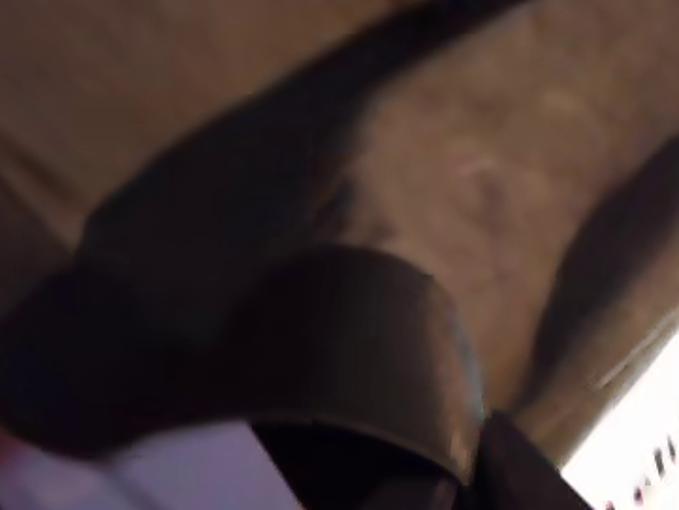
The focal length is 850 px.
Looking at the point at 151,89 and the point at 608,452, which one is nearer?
the point at 151,89

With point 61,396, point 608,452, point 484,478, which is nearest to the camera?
point 484,478

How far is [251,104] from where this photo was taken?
225mm

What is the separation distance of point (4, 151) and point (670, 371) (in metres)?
0.26

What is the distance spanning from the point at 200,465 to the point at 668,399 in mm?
203

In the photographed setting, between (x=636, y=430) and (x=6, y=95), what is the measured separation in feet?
0.82

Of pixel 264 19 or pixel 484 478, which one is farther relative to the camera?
pixel 264 19

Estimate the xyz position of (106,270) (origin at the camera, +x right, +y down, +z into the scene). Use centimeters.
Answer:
(-5.2, 0.3, 20.1)

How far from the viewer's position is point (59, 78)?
0.20 meters

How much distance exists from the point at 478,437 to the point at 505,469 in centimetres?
1.2

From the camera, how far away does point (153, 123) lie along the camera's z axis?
8.29 inches

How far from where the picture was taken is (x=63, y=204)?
20.0cm

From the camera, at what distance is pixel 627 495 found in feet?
1.05

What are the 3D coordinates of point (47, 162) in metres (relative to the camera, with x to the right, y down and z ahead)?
(-0.063, -0.020, 0.197)

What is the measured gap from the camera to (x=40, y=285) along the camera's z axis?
0.20m

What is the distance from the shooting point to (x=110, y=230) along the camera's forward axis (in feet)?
0.67

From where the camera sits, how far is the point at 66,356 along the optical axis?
0.19 m

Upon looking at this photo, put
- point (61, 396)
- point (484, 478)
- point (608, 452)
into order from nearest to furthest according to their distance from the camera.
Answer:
1. point (484, 478)
2. point (61, 396)
3. point (608, 452)

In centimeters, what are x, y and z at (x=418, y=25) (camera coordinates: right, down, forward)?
(2.3, -6.7, 24.8)

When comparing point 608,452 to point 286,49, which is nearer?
point 286,49

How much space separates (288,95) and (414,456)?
0.452 feet

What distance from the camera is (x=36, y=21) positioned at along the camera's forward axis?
7.51 inches
